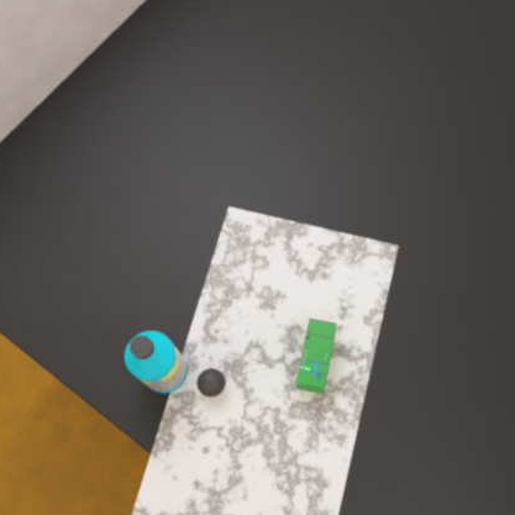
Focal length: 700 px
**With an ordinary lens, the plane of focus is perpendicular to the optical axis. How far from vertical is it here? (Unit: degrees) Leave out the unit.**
69

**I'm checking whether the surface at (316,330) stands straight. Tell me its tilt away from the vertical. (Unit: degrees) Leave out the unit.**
90

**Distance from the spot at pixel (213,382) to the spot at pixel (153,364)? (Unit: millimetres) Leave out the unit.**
111

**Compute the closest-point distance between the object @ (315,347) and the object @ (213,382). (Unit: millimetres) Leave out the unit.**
105

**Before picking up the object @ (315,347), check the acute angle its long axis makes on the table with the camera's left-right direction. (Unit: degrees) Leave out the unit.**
77

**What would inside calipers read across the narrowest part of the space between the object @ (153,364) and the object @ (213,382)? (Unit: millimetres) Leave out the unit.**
21

